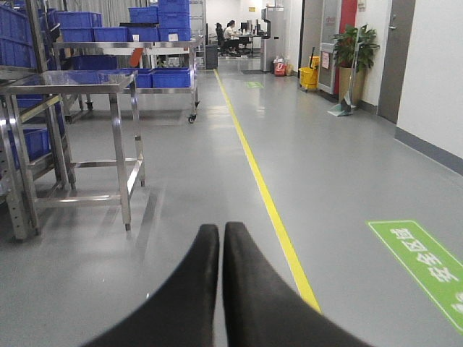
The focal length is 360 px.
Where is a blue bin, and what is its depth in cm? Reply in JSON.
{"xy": [118, 34], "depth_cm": 385.2}
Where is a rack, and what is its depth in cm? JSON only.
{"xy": [105, 46], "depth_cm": 381.5}
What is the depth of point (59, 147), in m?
2.253
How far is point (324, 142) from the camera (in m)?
3.312
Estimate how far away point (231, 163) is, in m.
2.813
